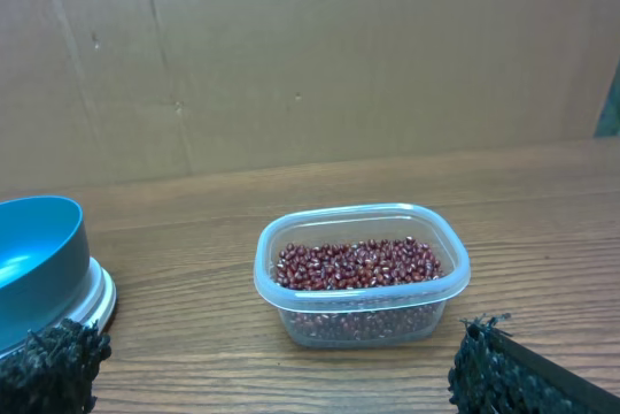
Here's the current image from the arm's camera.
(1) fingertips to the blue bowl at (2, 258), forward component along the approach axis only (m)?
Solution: around 0.24 meters
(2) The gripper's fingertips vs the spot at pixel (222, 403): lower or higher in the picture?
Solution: higher
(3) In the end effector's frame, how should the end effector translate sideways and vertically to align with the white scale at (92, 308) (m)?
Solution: left: 0.17 meters, down: 0.15 meters
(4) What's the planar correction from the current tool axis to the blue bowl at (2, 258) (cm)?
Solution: left: 28 centimeters, down: 13 centimeters
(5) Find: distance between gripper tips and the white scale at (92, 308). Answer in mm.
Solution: around 297 millimeters
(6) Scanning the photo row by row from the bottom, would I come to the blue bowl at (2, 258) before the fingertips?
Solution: no
